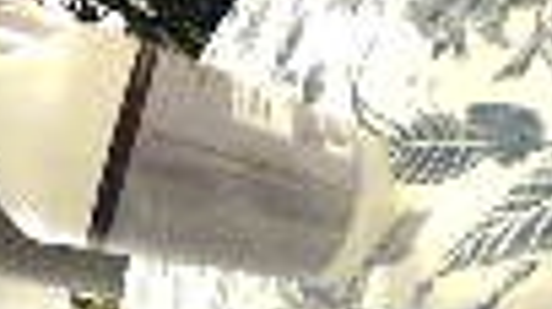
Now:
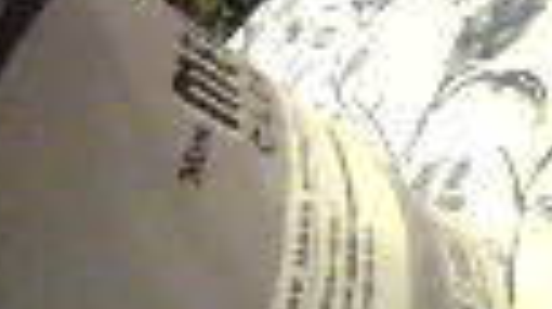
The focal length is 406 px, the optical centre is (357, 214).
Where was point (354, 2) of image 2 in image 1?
[239, 48]
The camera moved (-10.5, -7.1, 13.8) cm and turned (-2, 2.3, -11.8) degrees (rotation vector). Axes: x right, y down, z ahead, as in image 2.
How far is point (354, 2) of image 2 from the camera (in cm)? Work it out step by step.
In image 1: (239, 48)
Lens distortion: too large to triangulate
Depth by eye ≈ 27.7 cm
